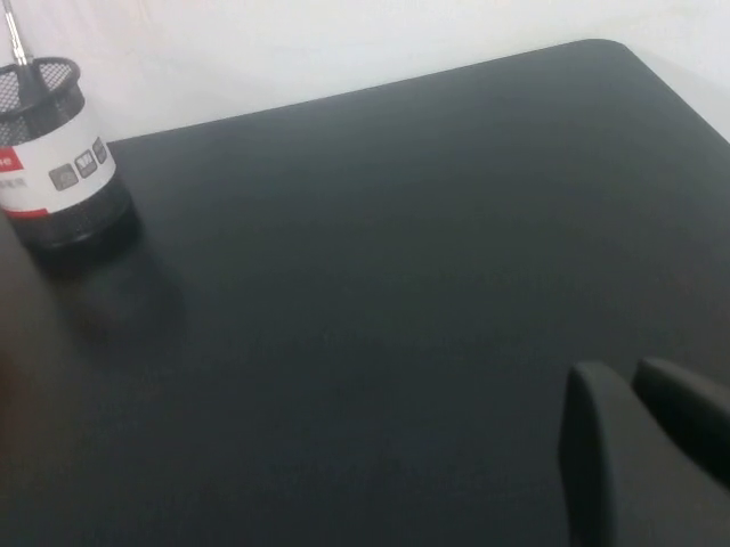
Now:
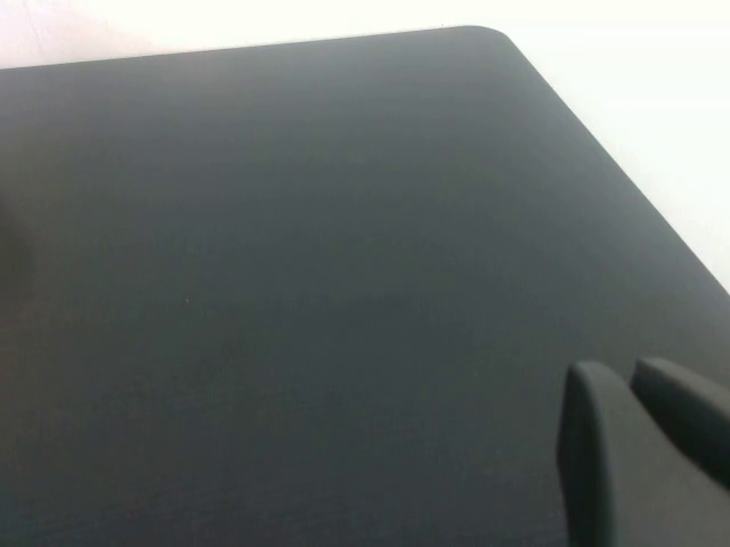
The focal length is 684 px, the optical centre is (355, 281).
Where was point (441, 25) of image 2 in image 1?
[557, 43]
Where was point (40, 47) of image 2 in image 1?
[180, 110]
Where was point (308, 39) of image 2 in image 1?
[423, 73]
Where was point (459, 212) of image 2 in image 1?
[587, 235]
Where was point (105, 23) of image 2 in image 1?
[235, 82]
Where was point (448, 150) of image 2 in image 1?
[572, 172]
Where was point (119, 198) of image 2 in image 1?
[257, 245]
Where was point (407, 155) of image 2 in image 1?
[529, 180]
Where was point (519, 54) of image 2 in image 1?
[642, 63]
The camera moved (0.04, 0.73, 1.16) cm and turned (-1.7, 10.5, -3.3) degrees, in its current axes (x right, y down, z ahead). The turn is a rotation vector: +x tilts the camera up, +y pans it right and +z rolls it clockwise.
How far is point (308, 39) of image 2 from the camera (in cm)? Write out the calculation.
Same point in image 1: (423, 73)
Lens distortion: small
With the camera's turn undone = (423, 73) rotated by (1.7, -10.5, 3.3) degrees = (310, 52)
Shift in y = 52 − 39 = 13 px
Pixels from centre = 52 − 281 = -229 px
Depth = (focal length × move down − pixels from centre × move ahead) ÷ shift = (684 × 0.73 − (-229) × 1.16) ÷ 13 = (499.32 − (-265.64)) ÷ 13 = 764.96 ÷ 13 = 58.8 cm
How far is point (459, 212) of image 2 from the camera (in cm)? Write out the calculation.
Same point in image 1: (587, 235)
Lens distortion: small
With the camera's turn undone = (587, 235) rotated by (1.7, -10.5, 3.3) degrees = (457, 226)
Shift in y = 226 − 212 = 14 px
Pixels from centre = 226 − 281 = -55 px
Depth = (focal length × move down − pixels from centre × move ahead) ÷ shift = (684 × 0.73 − (-55) × 1.16) ÷ 14 = (499.32 − (-63.8)) ÷ 14 = 563.12 ÷ 14 = 40.2 cm
